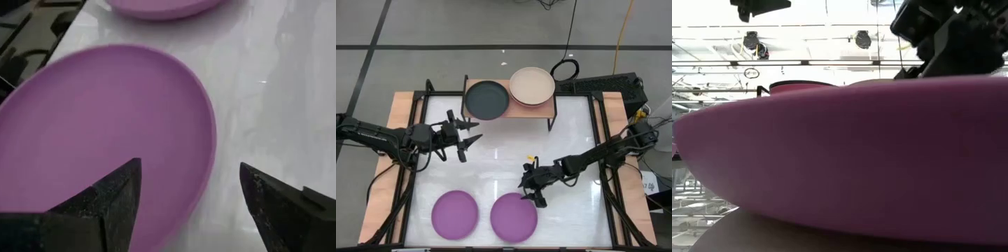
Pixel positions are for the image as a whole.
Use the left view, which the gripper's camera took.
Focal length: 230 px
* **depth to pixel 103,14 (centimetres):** 30.4
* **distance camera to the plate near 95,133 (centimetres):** 21.0
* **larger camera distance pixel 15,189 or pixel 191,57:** pixel 191,57
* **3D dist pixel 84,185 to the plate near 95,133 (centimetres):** 4.8
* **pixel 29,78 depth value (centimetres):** 22.6
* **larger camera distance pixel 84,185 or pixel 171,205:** pixel 84,185
